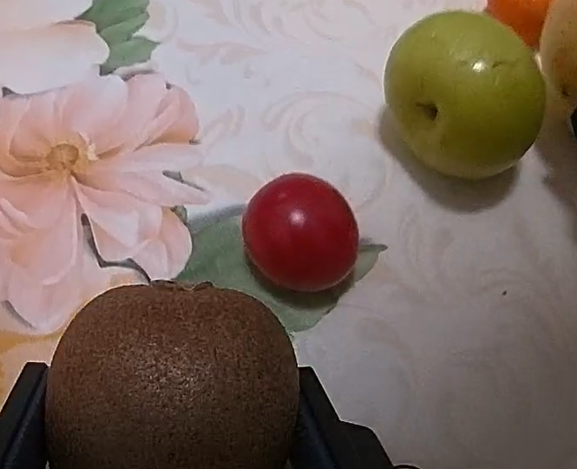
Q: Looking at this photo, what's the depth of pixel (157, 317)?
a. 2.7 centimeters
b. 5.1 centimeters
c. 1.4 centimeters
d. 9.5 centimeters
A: d
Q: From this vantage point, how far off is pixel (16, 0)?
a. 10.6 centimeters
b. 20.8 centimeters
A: b
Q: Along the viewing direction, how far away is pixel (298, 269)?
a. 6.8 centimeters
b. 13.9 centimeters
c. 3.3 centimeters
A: b
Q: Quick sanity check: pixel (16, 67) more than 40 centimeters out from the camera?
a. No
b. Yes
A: a
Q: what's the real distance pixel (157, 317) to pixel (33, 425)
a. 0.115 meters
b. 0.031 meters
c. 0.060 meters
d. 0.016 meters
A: b
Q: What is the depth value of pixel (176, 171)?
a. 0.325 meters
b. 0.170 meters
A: b
